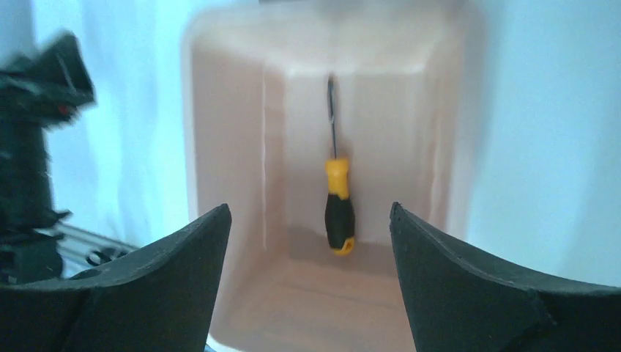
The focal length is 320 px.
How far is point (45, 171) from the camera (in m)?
0.340
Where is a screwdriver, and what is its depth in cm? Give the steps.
Pixel: (339, 208)
Edge pixels: (325, 165), (348, 165)
Apparent size = 348 - 325 = 23 px
Physical size: about 2.6 cm
Distance from the camera = focal length * physical size / apparent size = 320 * 2.6 / 23 = 36.2 cm
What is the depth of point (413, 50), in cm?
26.9
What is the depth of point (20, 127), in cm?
31.5
